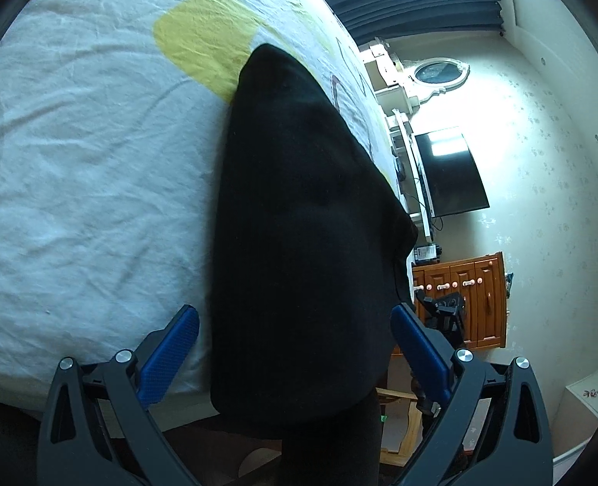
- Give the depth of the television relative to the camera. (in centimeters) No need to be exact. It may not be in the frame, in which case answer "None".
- 162 cm
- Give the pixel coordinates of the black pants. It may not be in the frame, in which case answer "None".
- (x=303, y=229)
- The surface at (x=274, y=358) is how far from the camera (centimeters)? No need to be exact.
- 11 cm
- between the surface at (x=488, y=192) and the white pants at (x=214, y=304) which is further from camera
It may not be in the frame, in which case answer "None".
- None
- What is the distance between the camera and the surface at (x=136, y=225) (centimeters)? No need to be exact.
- 9 cm
